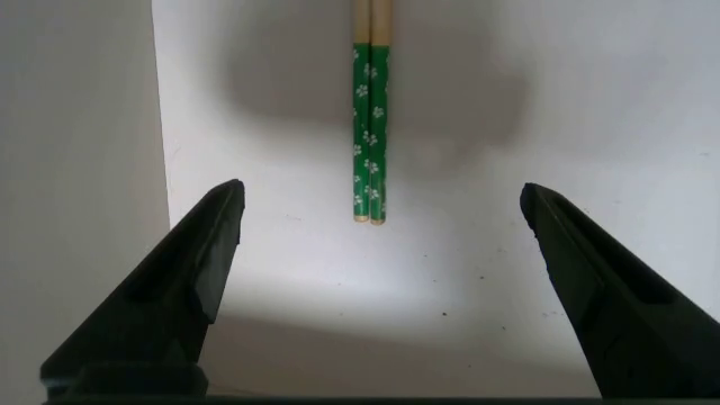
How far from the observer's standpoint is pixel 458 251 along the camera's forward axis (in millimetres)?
180

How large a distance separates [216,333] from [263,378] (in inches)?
1.61

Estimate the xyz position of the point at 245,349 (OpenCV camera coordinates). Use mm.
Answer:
(-66, 87, 217)

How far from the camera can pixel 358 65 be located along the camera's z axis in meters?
0.150

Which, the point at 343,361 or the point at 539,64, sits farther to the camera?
the point at 343,361

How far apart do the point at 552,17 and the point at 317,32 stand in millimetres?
91

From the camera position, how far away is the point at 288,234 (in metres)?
0.186

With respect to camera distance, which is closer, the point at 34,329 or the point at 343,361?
the point at 34,329

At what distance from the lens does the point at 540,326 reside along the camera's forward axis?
0.617 ft

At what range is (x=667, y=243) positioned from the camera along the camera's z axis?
16.5 cm

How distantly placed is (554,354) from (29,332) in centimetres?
22.9

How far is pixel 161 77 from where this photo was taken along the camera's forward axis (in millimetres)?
162

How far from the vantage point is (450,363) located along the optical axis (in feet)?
0.669

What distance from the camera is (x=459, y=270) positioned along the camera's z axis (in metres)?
0.183

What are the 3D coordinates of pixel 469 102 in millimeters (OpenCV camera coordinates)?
(47, -41, 154)

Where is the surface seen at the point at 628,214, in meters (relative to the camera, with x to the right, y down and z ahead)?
(0.120, 0.006, 0.162)

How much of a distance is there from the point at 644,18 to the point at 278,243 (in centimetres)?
17.9

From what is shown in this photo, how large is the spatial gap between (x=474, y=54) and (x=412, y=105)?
0.031 meters

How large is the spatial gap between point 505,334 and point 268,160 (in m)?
0.150

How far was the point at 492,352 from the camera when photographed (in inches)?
7.78
